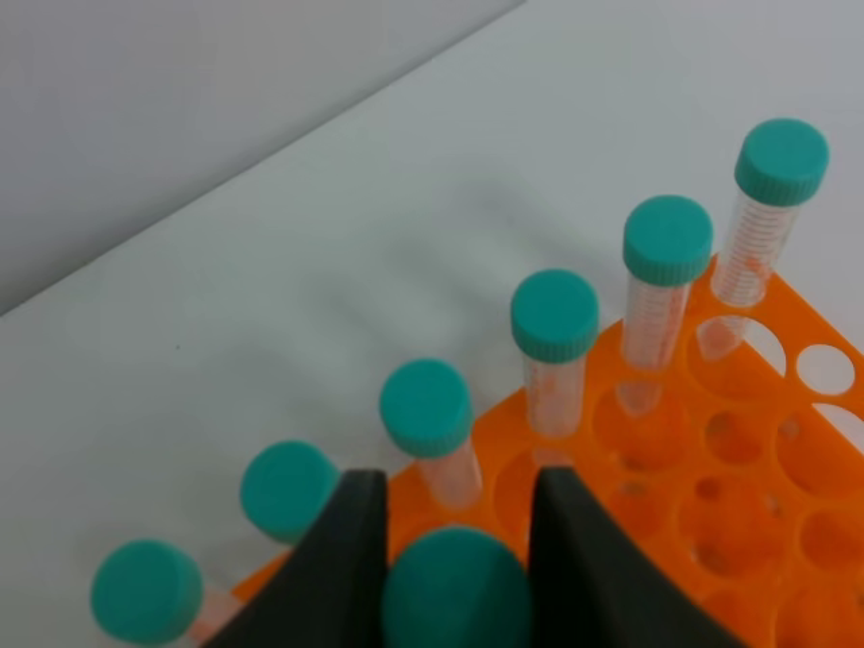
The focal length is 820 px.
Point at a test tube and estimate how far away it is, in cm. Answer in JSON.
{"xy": [455, 591], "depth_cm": 10.8}
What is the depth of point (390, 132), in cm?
40.1
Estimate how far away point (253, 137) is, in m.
0.40
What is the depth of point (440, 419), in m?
0.19
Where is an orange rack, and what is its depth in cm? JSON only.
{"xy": [756, 501], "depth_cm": 25.0}
